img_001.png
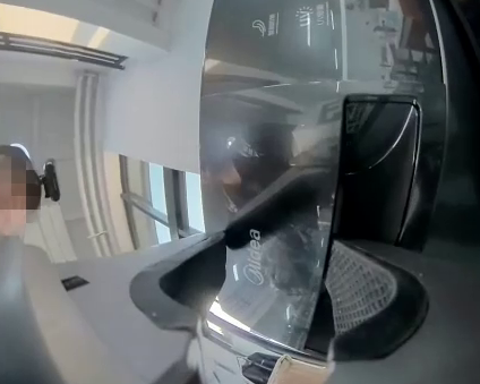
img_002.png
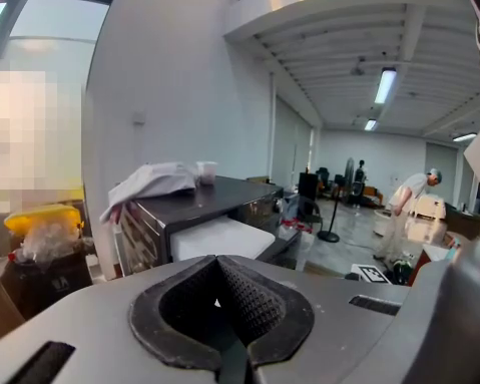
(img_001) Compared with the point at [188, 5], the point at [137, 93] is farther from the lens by 0.71 metres.
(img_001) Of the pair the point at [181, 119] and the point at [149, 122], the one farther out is the point at [149, 122].
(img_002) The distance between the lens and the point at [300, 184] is 3.36 metres.
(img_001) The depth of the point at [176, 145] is 1.54 metres.
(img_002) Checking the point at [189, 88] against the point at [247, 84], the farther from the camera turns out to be the point at [247, 84].
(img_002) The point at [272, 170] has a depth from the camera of 3.02 metres.
